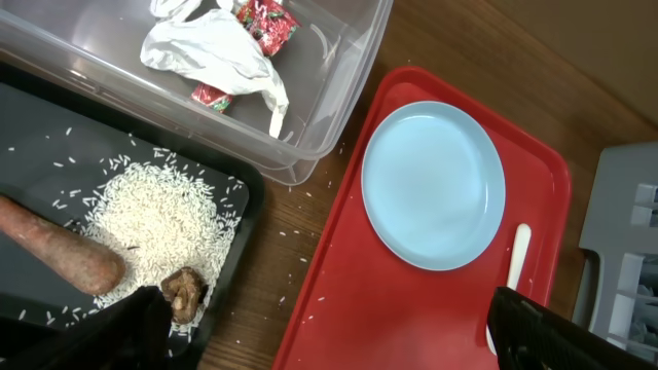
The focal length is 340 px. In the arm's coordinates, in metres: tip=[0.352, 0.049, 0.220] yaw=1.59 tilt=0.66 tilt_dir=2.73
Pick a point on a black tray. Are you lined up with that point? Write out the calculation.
Black tray: pixel (62, 122)
Spot straight below the gripper: (252, 252)
Error right in the picture ~ -0.160 m
Error up in the picture ~ 0.107 m
Picture right, in the arm's axes = (cos(yaw), sin(yaw)) = (cos(1.59), sin(1.59)) = (-0.019, 1.000)
Picture up, in the arm's axes = (-sin(yaw), cos(yaw)) = (-1.000, -0.019)
Move = error right * picture right + error up * picture up = -0.160 * (-0.019, 1.000) + 0.107 * (-1.000, -0.019) = (-0.104, -0.162) m
Goal = tip + move = (0.352, 0.049) + (-0.104, -0.162) = (0.248, -0.113) m
Distance to move = sqrt((-0.104)**2 + (-0.162)**2) = 0.193 m
Lined up (within 0.02 m)? 0.193 >= 0.02, so no
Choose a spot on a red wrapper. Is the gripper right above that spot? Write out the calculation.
Red wrapper: pixel (265, 21)
Spot straight below the gripper: (252, 252)
Error right in the picture ~ 0.000 m
Error up in the picture ~ 0.214 m
Picture right, in the arm's axes = (cos(yaw), sin(yaw)) = (cos(1.59), sin(1.59)) = (-0.019, 1.000)
Picture up, in the arm's axes = (-sin(yaw), cos(yaw)) = (-1.000, -0.019)
Move = error right * picture right + error up * picture up = 0.000 * (-0.019, 1.000) + 0.214 * (-1.000, -0.019) = (-0.214, -0.004) m
Goal = tip + move = (0.352, 0.049) + (-0.214, -0.004) = (0.138, 0.045) m
Distance to move = sqrt((-0.214)**2 + (-0.004)**2) = 0.214 m
Lined up (within 0.02 m)? 0.214 >= 0.02, so no
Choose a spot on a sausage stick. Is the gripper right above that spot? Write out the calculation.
Sausage stick: pixel (62, 256)
Spot straight below the gripper: (252, 252)
Error right in the picture ~ -0.141 m
Error up in the picture ~ 0.000 m
Picture right, in the arm's axes = (cos(yaw), sin(yaw)) = (cos(1.59), sin(1.59)) = (-0.019, 1.000)
Picture up, in the arm's axes = (-sin(yaw), cos(yaw)) = (-1.000, -0.019)
Move = error right * picture right + error up * picture up = -0.141 * (-0.019, 1.000) + 0.000 * (-1.000, -0.019) = (0.003, -0.141) m
Goal = tip + move = (0.352, 0.049) + (0.003, -0.141) = (0.355, -0.092) m
Distance to move = sqrt(0.003**2 + (-0.141)**2) = 0.141 m
Lined up (within 0.02 m)? 0.141 >= 0.02, so no
